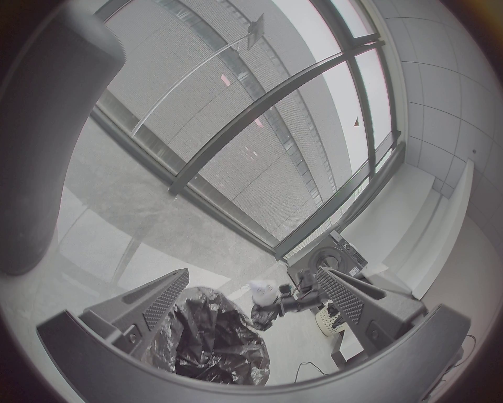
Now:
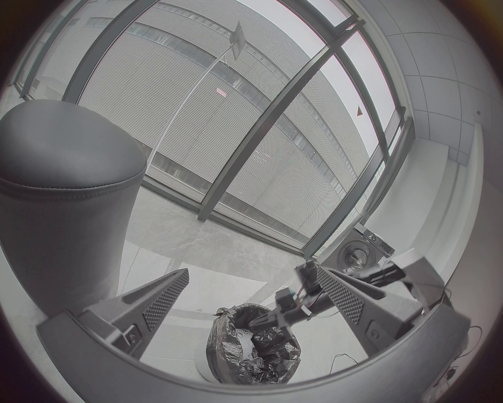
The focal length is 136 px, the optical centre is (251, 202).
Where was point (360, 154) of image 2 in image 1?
[348, 164]
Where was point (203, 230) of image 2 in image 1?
[171, 204]
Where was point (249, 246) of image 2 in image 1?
[220, 232]
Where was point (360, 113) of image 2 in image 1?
[357, 125]
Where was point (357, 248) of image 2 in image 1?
[330, 255]
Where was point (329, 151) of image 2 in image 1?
[320, 153]
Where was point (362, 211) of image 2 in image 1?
[339, 220]
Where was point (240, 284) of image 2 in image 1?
[202, 270]
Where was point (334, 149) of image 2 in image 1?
[324, 151]
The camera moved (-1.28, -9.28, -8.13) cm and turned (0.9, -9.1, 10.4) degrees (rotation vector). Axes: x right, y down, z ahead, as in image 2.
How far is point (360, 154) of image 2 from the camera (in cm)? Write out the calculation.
Same point in image 1: (348, 164)
Lens distortion: too large to triangulate
Depth by eye: about 131.0 cm
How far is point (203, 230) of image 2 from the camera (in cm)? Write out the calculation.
Same point in image 1: (171, 204)
Lens distortion: too large to triangulate
Depth by eye: about 87.1 cm
